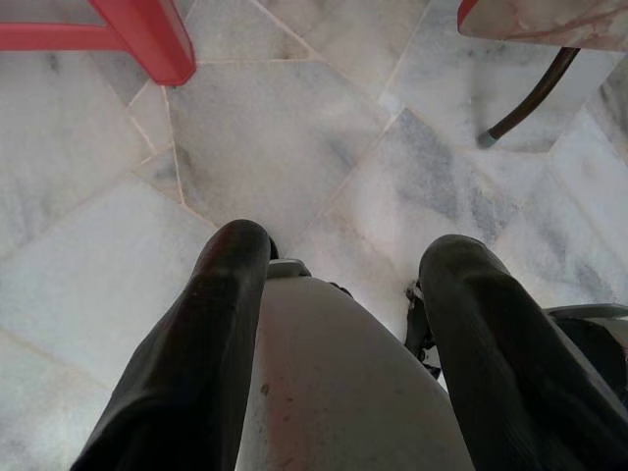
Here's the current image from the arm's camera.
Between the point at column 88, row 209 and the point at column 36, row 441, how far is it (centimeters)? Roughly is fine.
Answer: 35 centimeters
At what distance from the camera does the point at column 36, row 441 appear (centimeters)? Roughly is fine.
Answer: 58 centimeters
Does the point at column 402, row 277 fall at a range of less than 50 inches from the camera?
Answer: yes
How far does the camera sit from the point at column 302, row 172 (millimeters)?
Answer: 630 millimeters
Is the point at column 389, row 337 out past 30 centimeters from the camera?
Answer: no
